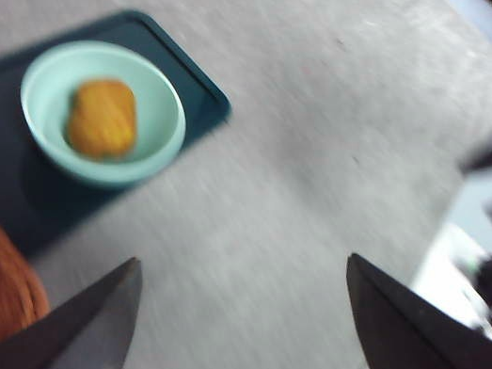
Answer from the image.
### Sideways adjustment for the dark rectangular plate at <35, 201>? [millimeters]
165 mm to the left.

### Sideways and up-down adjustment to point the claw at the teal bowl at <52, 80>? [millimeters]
160 mm to the left and 13 mm up.

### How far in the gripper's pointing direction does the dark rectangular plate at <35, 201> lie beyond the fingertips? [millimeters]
Approx. 198 mm.

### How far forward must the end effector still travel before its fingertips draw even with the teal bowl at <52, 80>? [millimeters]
Approx. 249 mm.

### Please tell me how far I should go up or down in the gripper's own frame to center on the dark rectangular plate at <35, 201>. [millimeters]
73 mm down.

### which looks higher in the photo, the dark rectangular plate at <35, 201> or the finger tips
The dark rectangular plate at <35, 201>.

